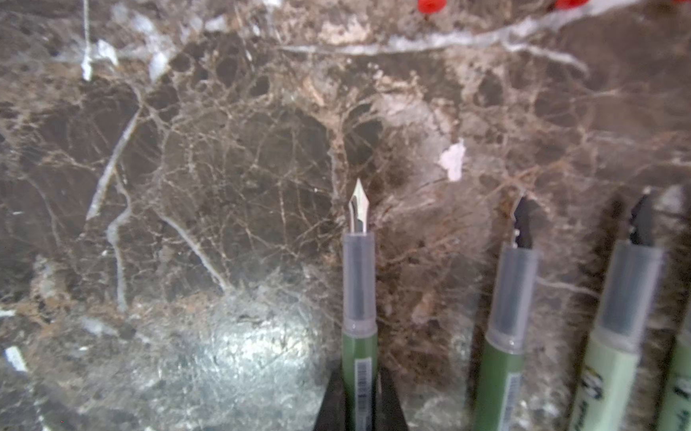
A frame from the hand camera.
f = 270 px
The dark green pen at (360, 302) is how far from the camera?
8.4 cm
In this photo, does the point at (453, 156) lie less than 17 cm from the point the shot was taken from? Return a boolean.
true
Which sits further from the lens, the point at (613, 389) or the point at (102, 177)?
the point at (102, 177)
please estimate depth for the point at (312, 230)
9.4 cm
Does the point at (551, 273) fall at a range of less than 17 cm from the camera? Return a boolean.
true
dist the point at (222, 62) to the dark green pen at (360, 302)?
8.6 cm
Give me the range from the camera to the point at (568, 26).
7.5 cm
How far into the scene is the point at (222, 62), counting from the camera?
8.9 cm
